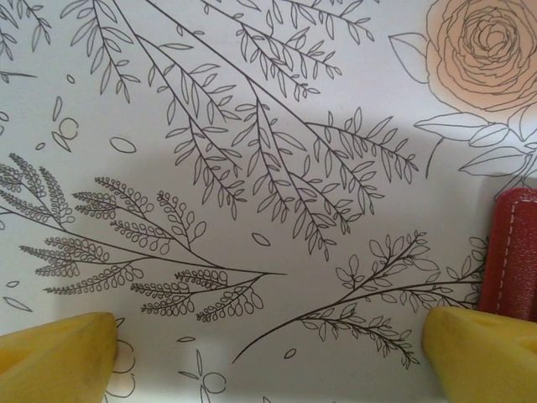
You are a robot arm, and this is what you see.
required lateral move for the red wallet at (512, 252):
Right
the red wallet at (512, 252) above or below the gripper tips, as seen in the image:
Above
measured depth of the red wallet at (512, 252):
8.5 cm
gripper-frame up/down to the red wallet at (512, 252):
Up: 2.3 cm
